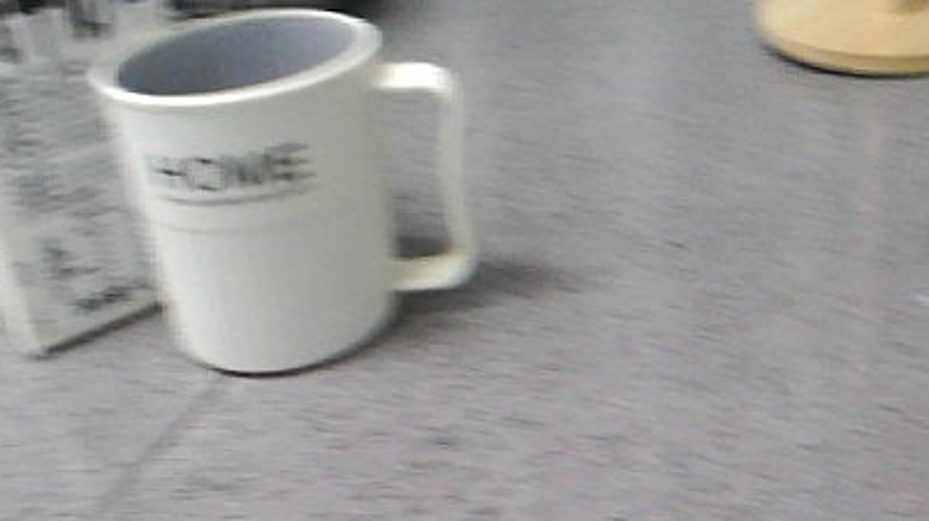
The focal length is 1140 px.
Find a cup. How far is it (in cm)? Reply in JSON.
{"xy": [242, 114], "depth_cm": 32.0}
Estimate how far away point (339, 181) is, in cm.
34.6
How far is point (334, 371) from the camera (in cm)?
37.2
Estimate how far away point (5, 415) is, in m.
0.37
